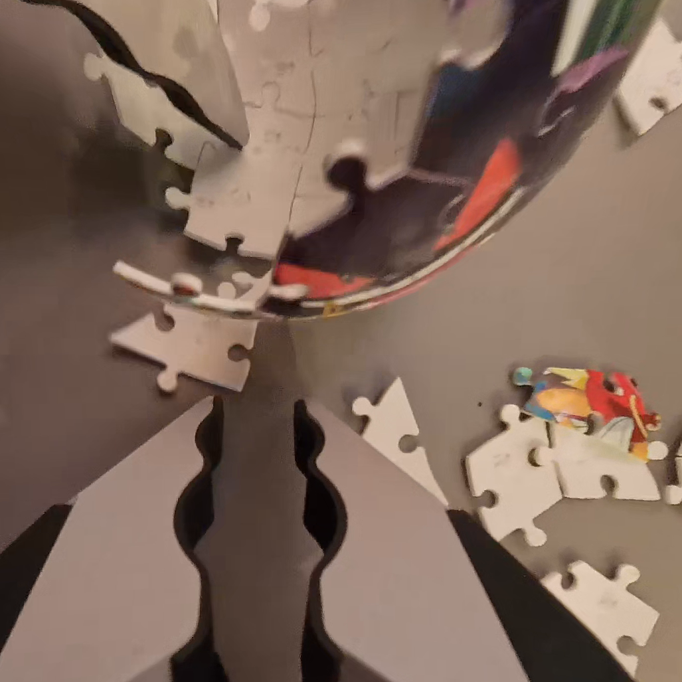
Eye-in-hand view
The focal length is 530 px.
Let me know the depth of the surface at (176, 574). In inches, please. The surface at (176, 574) sits about 2.8 in away.
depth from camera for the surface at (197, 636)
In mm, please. About 62 mm from the camera.
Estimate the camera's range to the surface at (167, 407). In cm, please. 15.1 cm.
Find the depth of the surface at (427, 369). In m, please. About 0.169 m from the camera.
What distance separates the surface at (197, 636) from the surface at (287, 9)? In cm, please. Around 18.1 cm, point to point.
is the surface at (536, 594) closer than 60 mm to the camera no
